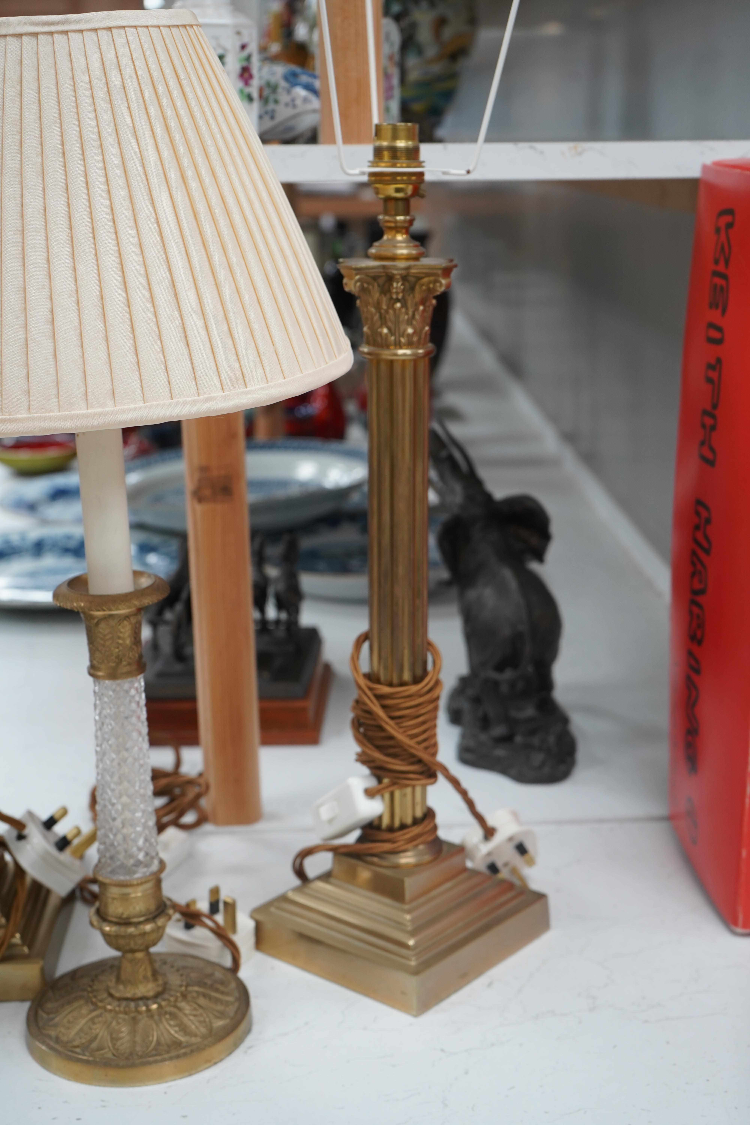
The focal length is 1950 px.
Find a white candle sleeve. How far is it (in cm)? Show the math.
Pixel: (105, 511)
Endpoints: (98, 430), (111, 593)
Span in pixels = √((111 - 98)² + (593 - 430)²) = 164 px
True span ≈ 8.1 cm
Distance from the camera = focal length · true span / span in pixels = 1950 · 8.1 / 164 = 96.3 cm
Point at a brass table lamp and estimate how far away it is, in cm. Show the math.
Pixel: (401, 859)
Endpoints: (401, 124), (401, 1008)
Span in pixels = 1008 - 124 = 884 px
True span ≈ 49.1 cm
Distance from the camera = focal length · true span / span in pixels = 1950 · 49.1 / 884 = 108.3 cm
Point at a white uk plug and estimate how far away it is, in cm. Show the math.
Pixel: (209, 938)
Endpoints: (163, 937), (254, 940)
Span in pixels = √((254 - 163)² + (940 - 937)²) = 91 px
True span ≈ 5.2 cm
Distance from the camera = focal length · true span / span in pixels = 1950 · 5.2 / 91 = 111.4 cm
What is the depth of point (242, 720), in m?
1.260
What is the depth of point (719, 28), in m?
1.476
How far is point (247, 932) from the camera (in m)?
1.125
